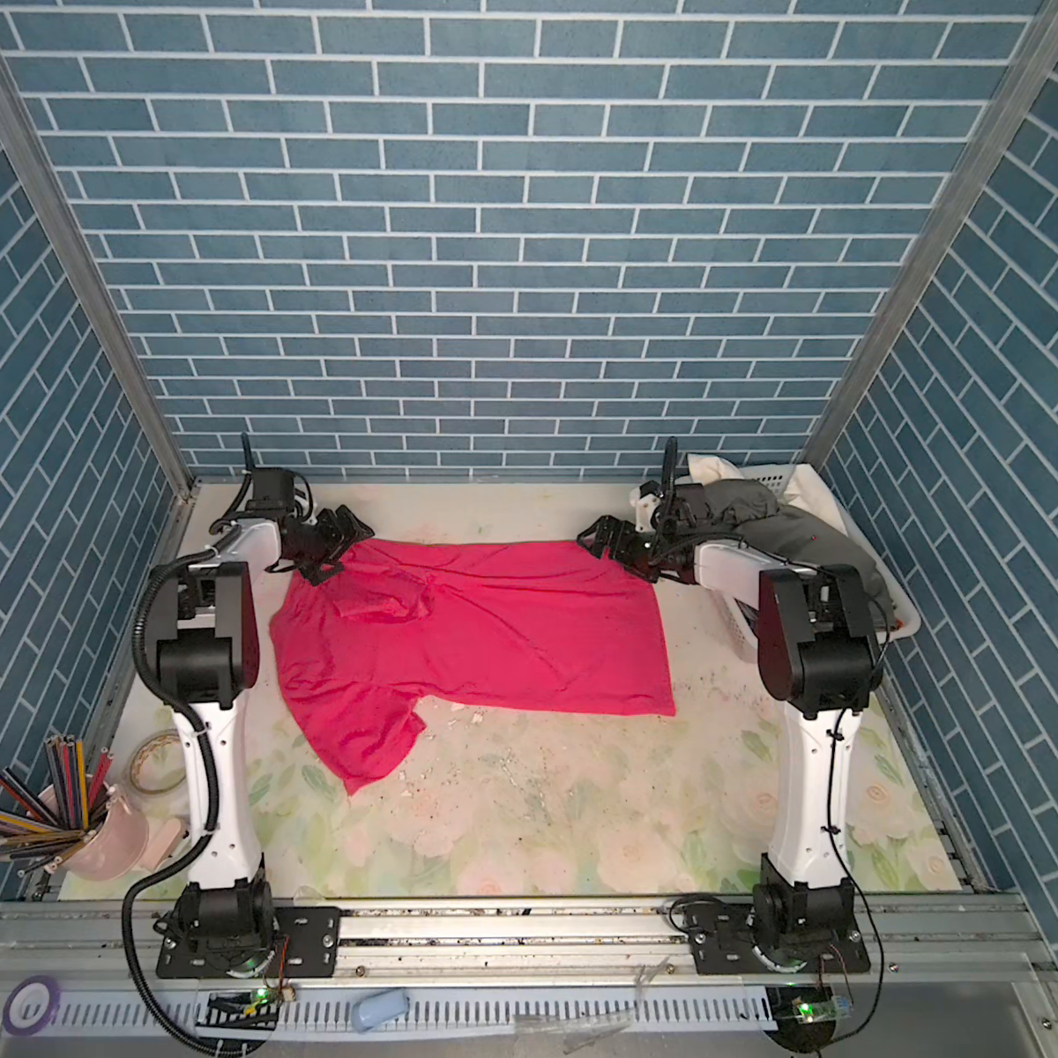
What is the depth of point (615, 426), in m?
1.17
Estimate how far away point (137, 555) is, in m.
1.12
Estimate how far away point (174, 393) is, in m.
1.12
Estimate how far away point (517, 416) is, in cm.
114.9
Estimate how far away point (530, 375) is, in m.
1.09
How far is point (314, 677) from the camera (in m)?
0.96
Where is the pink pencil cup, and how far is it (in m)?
(115, 850), 0.792 m
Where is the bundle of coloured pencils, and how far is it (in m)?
(77, 800), 0.761 m
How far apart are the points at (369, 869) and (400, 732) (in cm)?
17.5
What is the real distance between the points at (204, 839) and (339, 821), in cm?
24.1
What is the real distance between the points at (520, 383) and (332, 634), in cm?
52.1
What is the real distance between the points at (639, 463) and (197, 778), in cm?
93.7
